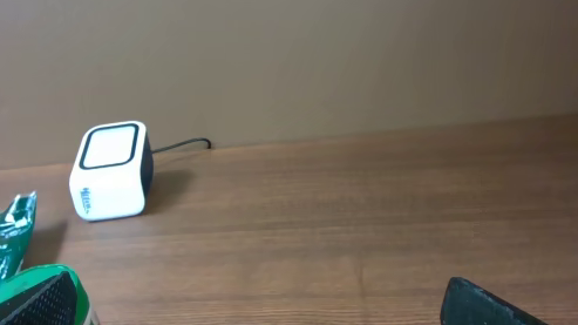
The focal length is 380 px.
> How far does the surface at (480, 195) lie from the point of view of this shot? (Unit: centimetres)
about 46.3 centimetres
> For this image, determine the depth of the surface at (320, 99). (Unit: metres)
about 0.615 metres
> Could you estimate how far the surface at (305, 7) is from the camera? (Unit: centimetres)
about 54.8 centimetres
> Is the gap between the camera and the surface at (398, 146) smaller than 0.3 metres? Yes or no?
no
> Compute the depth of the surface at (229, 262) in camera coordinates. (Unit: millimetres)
about 386 millimetres
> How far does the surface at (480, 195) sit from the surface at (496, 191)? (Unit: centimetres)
about 2.3 centimetres
